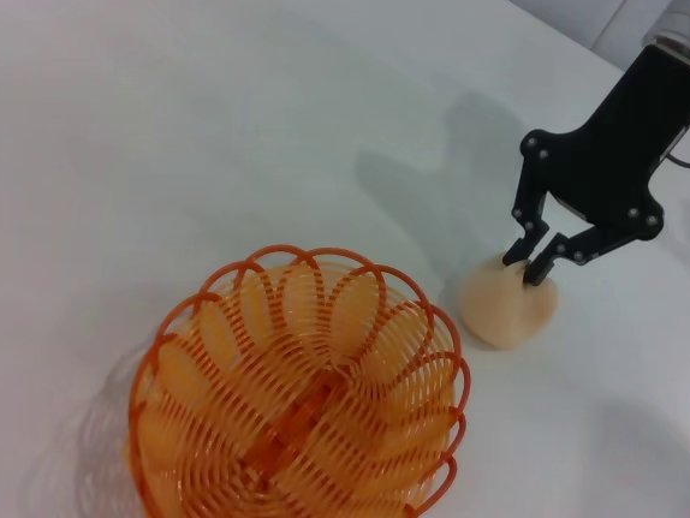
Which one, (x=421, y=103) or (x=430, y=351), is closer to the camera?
(x=430, y=351)

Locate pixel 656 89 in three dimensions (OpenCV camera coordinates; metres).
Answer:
(0.156, -0.085, 0.369)

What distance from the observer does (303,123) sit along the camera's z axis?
0.521 metres

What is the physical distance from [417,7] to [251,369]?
0.502 metres

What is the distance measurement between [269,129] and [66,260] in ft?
0.605

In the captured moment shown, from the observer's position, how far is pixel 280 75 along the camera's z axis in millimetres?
551

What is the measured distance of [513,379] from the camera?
43.2 centimetres

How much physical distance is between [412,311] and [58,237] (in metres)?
0.184

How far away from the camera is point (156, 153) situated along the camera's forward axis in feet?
1.446

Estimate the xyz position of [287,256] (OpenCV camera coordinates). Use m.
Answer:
(-0.033, -0.001, 0.421)

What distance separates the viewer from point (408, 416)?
354mm

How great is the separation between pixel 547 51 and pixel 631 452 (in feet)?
1.617

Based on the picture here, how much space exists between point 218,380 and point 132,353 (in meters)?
0.045

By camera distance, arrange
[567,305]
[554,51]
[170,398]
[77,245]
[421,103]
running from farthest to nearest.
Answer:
[554,51] > [421,103] > [567,305] > [77,245] > [170,398]

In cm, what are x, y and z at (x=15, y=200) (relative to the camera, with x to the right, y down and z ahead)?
(-16.7, -3.0, 37.7)

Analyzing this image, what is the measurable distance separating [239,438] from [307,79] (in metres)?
0.323

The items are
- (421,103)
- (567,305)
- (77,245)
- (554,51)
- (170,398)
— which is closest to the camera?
(170,398)

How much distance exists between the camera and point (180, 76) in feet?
1.645

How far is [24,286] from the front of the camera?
1.133 feet

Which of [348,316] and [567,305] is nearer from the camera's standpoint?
[348,316]

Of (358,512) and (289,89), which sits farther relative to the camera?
(289,89)

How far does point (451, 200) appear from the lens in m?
0.530

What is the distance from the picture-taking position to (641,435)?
443 millimetres
